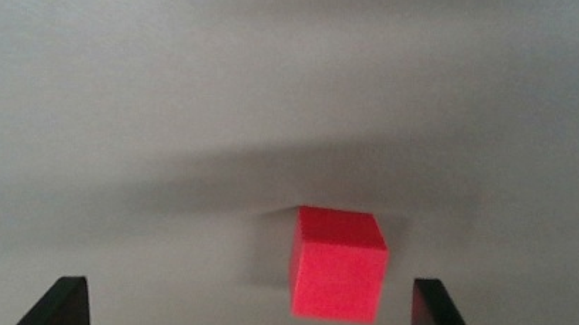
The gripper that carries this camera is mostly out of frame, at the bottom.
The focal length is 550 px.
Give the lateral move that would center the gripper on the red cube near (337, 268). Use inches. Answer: Approximately 1.2 inches to the right.
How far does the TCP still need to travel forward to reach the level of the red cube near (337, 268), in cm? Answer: 5.0 centimetres.
